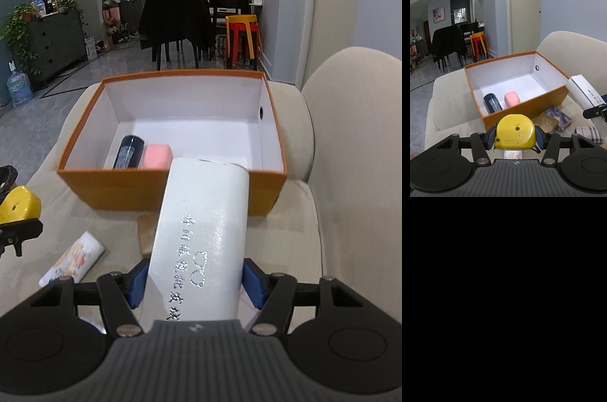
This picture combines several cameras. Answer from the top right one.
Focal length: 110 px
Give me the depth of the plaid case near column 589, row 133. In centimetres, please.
25.1 centimetres or so.
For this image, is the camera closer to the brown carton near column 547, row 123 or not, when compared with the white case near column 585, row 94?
No
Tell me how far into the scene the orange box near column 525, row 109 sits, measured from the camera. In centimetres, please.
27.2 centimetres from the camera.
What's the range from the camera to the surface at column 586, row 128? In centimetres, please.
Approximately 26.6 centimetres.
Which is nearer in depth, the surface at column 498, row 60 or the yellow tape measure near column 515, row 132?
Should be the yellow tape measure near column 515, row 132.
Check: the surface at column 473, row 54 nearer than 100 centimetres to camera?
No
